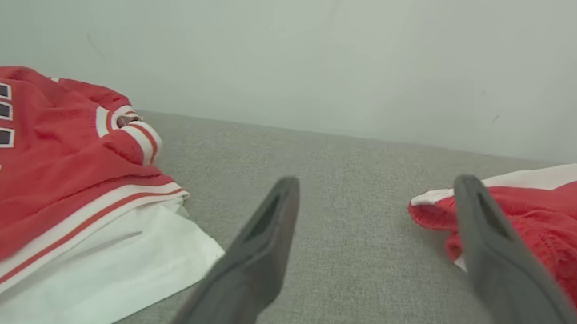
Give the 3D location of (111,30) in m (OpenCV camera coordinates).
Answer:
(-0.234, -0.177, 0.579)

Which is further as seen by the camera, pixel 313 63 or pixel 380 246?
pixel 313 63

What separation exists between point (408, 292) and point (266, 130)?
0.252 m

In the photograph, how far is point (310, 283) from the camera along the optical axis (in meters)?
0.232

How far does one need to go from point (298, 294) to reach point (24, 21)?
1.888 feet

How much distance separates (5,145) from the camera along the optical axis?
11.44 inches

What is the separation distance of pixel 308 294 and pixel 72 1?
0.535 metres

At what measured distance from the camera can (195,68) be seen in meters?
0.586

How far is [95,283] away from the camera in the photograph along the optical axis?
21.9 cm

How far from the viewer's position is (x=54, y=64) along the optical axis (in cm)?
61.3

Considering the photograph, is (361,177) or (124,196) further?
(361,177)

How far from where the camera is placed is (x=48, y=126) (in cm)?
30.1

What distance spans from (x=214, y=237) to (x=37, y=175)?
107 millimetres

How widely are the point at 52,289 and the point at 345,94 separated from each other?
44.0 centimetres

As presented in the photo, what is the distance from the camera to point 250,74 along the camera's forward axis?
1.894 ft

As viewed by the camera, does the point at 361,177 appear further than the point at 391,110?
No

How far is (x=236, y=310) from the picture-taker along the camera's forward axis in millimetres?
72

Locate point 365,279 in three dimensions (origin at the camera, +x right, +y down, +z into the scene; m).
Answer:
(0.047, 0.073, 0.233)

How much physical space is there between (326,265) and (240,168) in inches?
5.30

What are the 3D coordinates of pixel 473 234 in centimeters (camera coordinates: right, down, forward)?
(4.1, 1.6, 8.0)

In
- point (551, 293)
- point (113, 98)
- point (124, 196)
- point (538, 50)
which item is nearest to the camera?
point (551, 293)

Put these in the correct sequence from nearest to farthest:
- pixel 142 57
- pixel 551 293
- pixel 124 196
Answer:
pixel 551 293 → pixel 124 196 → pixel 142 57

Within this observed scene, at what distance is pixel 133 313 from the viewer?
21.5 cm
